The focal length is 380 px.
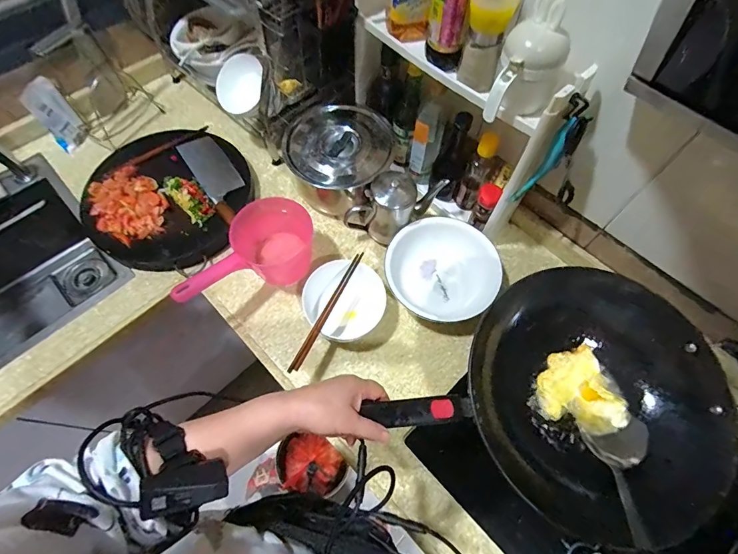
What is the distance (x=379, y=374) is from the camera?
2.296ft

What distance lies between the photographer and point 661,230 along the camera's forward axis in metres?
0.660

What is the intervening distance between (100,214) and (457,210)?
73.5 cm

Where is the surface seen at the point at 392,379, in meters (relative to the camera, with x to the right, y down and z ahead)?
(0.043, 0.185, 0.696)

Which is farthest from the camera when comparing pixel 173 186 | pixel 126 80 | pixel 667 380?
pixel 126 80

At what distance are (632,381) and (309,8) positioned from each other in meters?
0.787

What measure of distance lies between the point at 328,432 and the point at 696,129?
61.1 cm

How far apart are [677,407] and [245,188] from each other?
85.3 cm

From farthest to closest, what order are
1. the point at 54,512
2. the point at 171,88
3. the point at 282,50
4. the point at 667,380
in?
the point at 171,88 > the point at 282,50 > the point at 667,380 > the point at 54,512

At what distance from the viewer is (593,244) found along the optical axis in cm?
73.0

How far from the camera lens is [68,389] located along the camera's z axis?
0.847m

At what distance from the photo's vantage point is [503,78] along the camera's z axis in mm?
504

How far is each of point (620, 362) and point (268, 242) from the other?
0.653 meters

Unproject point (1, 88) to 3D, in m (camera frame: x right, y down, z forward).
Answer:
(-0.713, -0.367, 0.746)

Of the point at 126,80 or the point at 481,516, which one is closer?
the point at 481,516

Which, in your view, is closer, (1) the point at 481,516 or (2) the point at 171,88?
(1) the point at 481,516

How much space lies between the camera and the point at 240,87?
80.1 cm

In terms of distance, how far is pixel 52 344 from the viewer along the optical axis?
0.692 m

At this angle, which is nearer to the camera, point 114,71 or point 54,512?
point 54,512

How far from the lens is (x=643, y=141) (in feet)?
1.805

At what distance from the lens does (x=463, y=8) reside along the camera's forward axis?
51.6 cm

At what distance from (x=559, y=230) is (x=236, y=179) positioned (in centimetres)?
67.8

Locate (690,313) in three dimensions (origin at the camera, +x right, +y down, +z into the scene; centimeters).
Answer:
(56.9, 6.4, 68.1)
